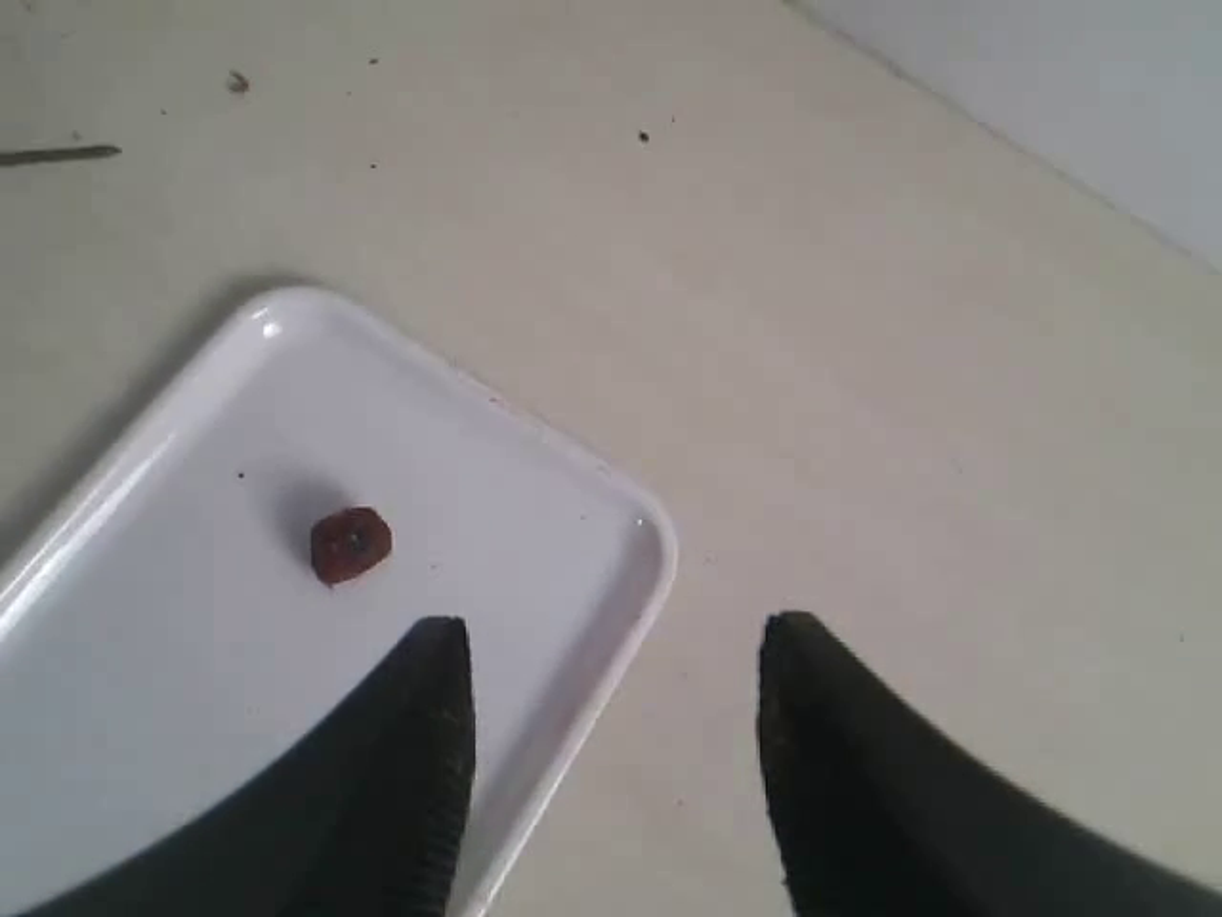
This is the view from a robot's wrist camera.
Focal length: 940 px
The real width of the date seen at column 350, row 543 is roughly 2.8 cm.
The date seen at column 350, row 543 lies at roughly 32.3 cm from the camera.
